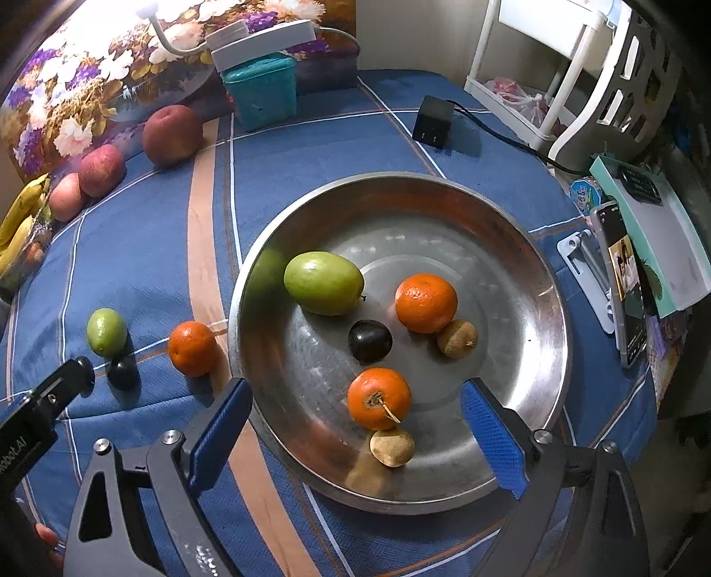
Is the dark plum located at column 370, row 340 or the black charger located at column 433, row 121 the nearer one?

The dark plum

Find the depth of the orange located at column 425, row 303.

15.6cm

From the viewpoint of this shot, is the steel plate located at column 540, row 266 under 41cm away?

Yes

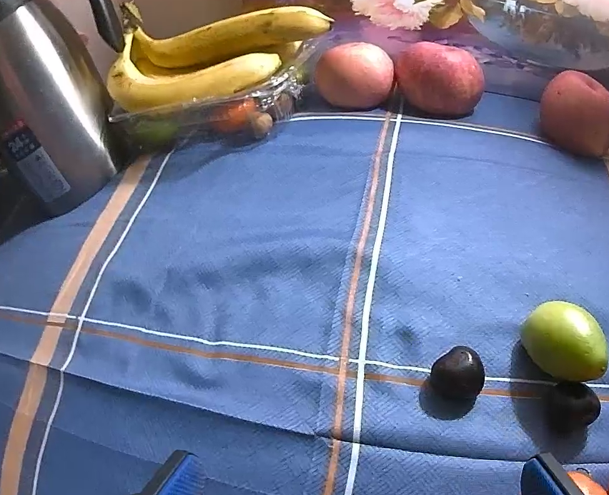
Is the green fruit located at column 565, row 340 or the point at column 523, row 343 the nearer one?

The green fruit located at column 565, row 340

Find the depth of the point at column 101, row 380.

20.9cm

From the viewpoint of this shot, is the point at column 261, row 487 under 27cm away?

Yes

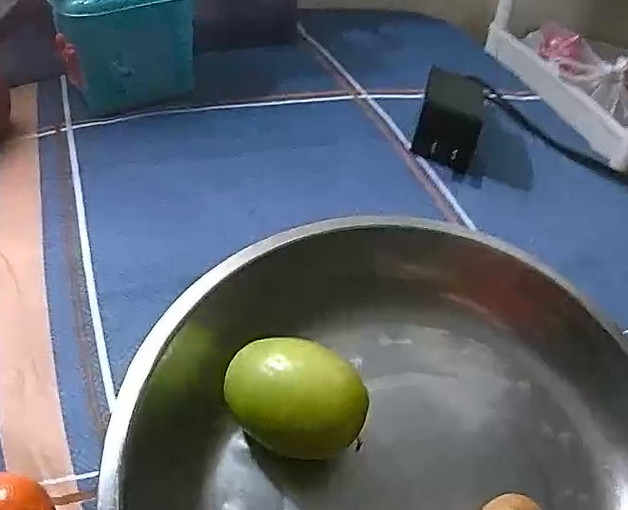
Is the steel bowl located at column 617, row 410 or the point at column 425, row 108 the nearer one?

The steel bowl located at column 617, row 410

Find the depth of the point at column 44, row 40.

34.2cm

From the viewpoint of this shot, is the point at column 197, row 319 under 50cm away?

Yes

